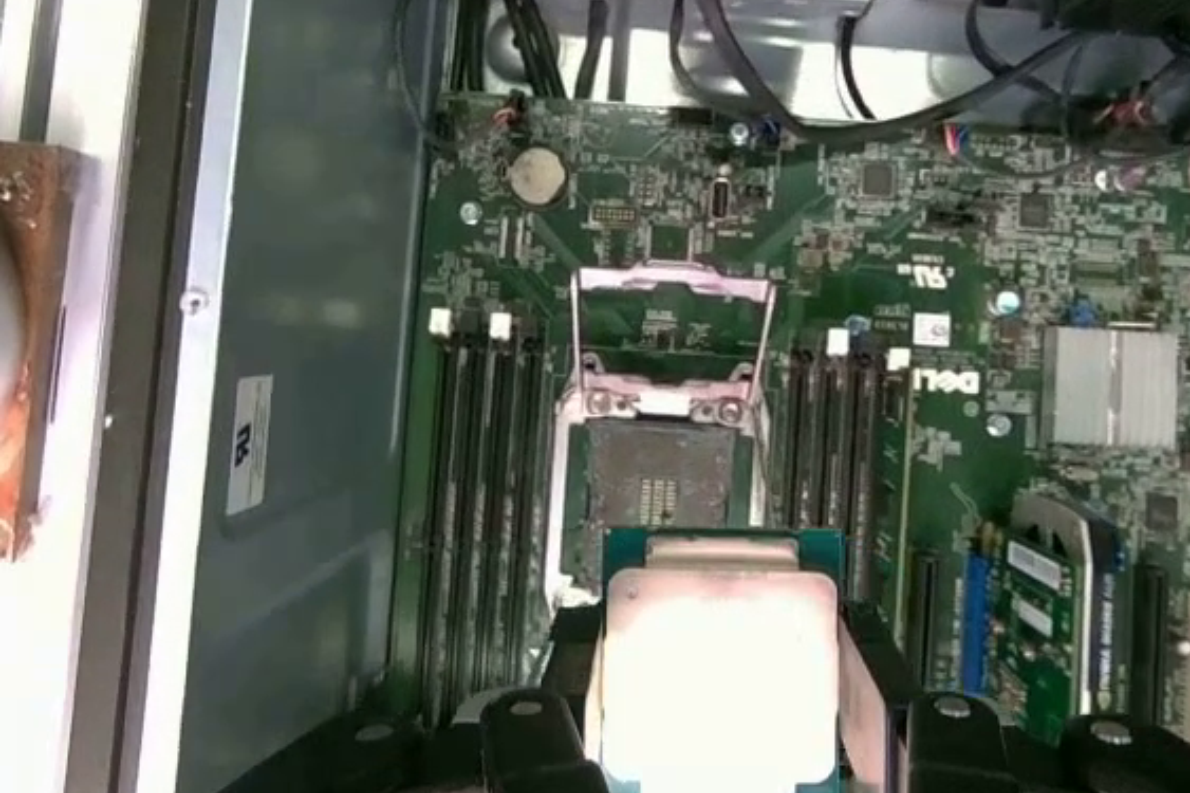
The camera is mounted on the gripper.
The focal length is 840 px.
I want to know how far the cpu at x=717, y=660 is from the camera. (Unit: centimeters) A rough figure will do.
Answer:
About 15 centimeters.
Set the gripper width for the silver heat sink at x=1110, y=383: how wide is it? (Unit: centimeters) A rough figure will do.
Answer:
About 5 centimeters.
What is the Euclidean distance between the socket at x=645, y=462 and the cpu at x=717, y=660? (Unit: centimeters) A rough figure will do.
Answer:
About 15 centimeters.
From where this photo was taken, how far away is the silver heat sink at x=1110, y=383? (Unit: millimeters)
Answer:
About 293 millimeters.
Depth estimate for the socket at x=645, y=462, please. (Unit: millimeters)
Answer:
About 296 millimeters.
